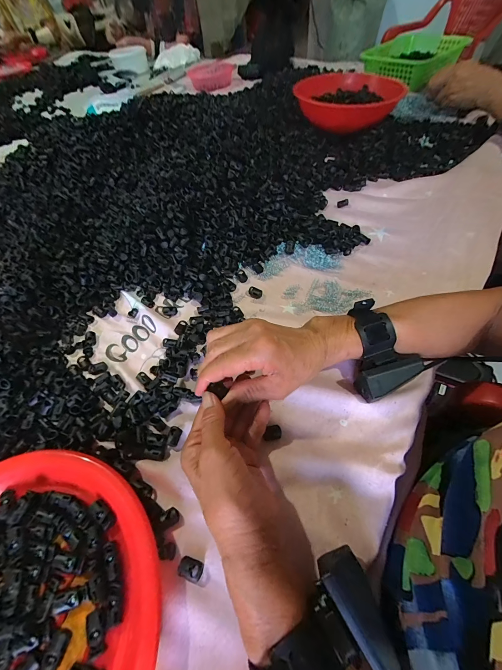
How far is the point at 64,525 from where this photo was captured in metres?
0.257

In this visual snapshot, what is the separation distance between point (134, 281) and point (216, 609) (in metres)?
0.402

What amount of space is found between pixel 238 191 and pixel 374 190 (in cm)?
26.8

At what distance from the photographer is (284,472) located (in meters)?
0.275

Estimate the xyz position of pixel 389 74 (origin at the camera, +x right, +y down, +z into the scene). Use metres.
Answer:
(0.371, -0.696, 0.748)

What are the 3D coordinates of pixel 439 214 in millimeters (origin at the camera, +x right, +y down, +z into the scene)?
(310, -198, 459)

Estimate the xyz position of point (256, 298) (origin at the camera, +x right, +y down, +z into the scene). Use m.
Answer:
(0.008, -0.053, 0.410)

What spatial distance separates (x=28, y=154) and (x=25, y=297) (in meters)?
0.348

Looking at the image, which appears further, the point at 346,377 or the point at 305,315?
the point at 305,315

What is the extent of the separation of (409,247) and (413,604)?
43.2 centimetres

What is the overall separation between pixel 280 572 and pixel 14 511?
9.59 inches

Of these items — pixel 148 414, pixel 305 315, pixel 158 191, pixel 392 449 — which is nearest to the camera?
pixel 392 449

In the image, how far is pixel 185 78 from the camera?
0.988 meters

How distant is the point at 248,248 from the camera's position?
1.475 ft

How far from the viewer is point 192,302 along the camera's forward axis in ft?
1.379

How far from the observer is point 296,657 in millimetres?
166

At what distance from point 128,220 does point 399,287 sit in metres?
0.433

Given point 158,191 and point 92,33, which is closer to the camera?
point 158,191

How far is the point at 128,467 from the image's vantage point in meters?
0.285

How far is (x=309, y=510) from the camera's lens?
25.7cm

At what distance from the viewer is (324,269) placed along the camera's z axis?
0.433 metres

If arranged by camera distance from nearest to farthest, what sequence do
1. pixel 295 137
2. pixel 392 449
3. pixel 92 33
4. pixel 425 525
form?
1. pixel 425 525
2. pixel 392 449
3. pixel 295 137
4. pixel 92 33
